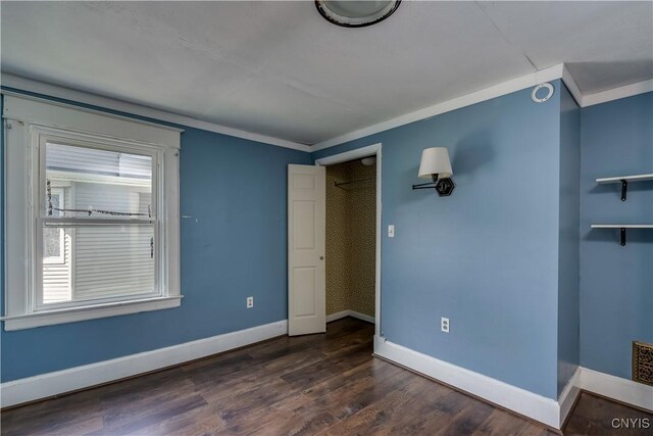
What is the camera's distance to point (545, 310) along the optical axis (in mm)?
2027

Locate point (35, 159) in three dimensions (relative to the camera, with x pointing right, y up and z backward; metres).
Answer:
(-2.20, 0.44, -2.24)

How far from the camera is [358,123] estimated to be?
10.2 ft

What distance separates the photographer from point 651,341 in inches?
82.9

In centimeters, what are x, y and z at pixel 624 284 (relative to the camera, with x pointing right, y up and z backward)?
(223, -49, -221)

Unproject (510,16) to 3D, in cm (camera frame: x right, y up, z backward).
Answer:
(94, 103, -152)

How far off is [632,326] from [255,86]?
333cm

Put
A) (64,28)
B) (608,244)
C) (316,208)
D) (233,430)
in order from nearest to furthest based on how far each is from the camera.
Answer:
1. (64,28)
2. (233,430)
3. (608,244)
4. (316,208)

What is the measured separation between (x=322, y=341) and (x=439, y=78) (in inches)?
114

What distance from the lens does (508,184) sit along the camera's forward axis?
7.29ft

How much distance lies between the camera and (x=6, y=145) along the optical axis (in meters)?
2.13

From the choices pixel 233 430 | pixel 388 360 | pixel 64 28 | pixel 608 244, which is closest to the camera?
pixel 64 28

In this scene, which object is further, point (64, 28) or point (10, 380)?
point (10, 380)

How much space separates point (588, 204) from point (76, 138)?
13.6 feet

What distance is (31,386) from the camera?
218 cm

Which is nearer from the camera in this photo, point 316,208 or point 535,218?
point 535,218

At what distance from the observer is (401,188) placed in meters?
2.92

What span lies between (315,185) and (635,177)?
288 centimetres

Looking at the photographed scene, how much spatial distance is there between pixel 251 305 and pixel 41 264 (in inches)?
73.0

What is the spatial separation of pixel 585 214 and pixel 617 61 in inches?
43.3

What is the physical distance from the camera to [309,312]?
12.3 feet

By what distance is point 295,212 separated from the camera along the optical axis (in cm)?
373

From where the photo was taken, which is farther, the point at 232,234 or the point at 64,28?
the point at 232,234
